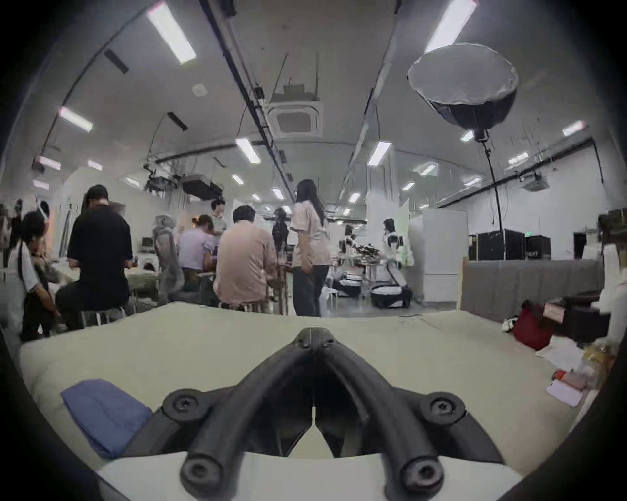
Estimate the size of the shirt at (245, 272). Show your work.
Actual span ~ 63.0 cm
Edge pixels: (242, 303), (251, 222)
Span in pixels = sqrt((251 - 242)**2 + (303 - 222)**2) = 81 px
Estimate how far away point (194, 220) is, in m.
1.669
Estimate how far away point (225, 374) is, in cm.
41.3
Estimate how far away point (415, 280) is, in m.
3.217
